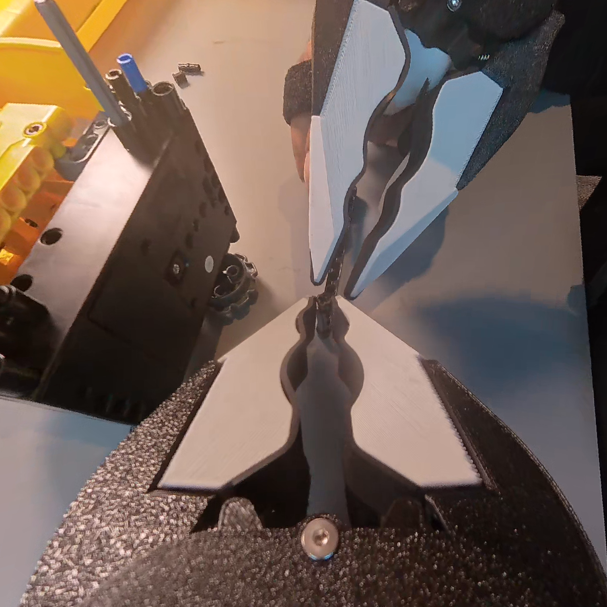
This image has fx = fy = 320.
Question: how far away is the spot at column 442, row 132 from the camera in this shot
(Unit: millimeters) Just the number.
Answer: 133

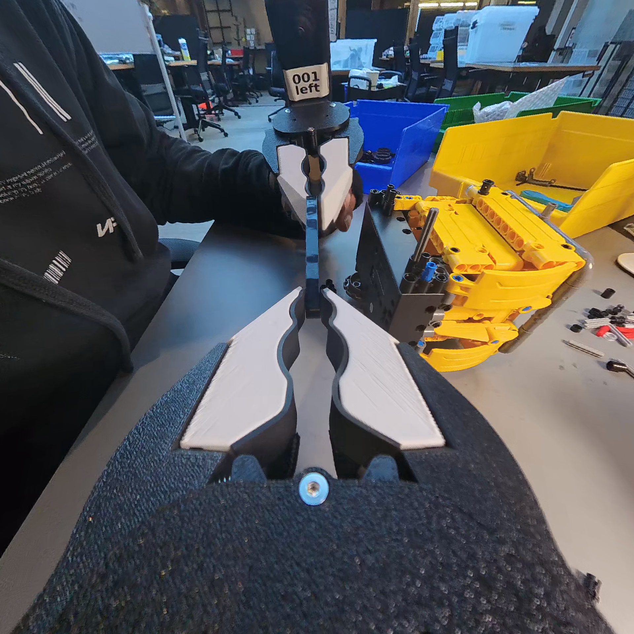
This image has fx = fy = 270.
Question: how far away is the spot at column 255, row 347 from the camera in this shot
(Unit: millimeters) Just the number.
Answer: 93

